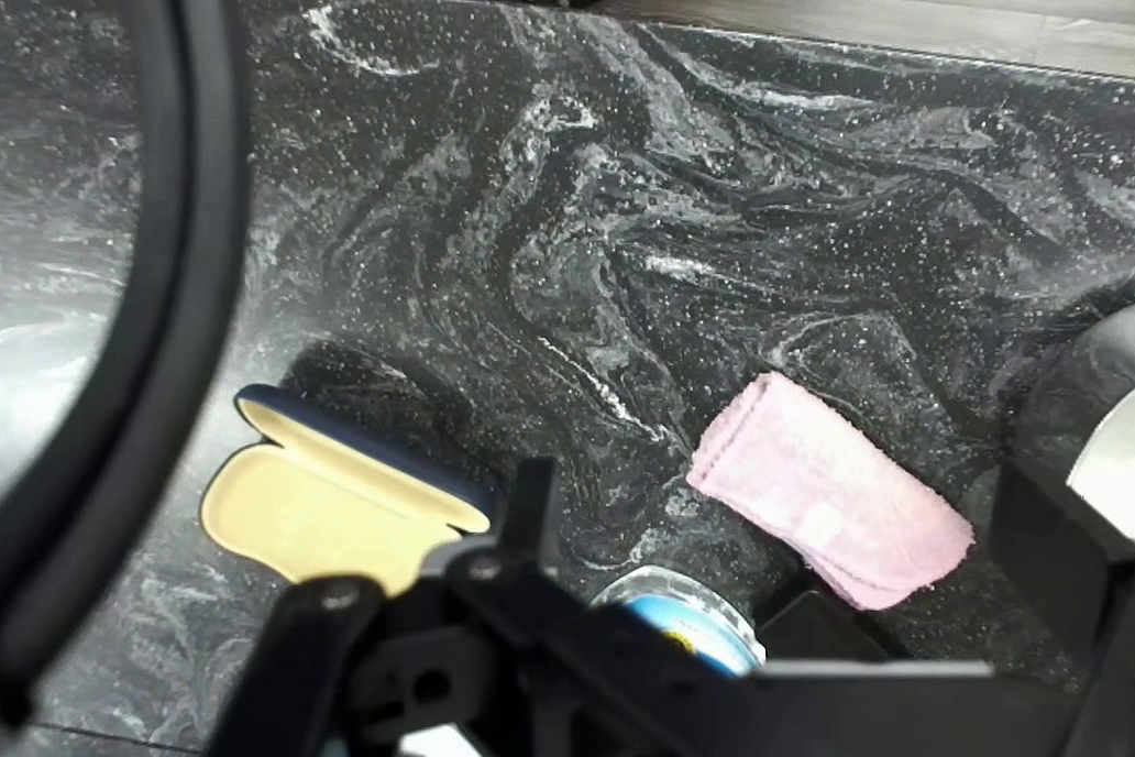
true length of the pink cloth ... 152 mm
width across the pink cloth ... 74 mm
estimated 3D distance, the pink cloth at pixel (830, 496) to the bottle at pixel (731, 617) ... 98 mm
